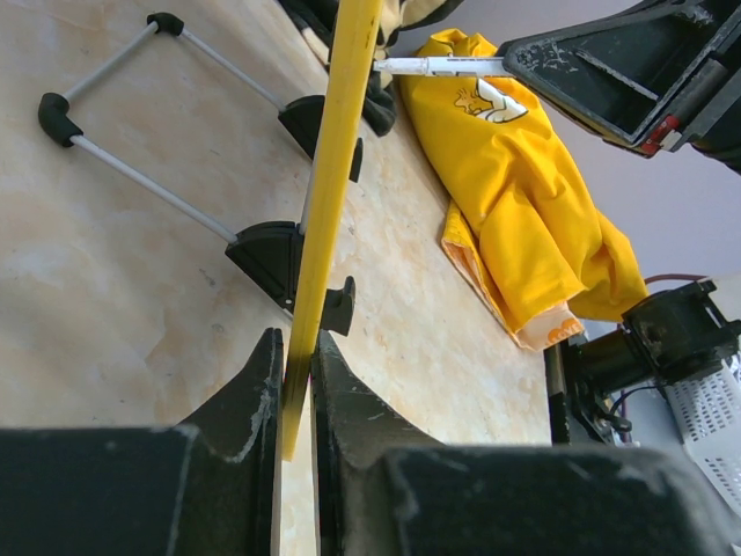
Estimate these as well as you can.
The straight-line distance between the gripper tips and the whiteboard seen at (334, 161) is 7.1 centimetres.
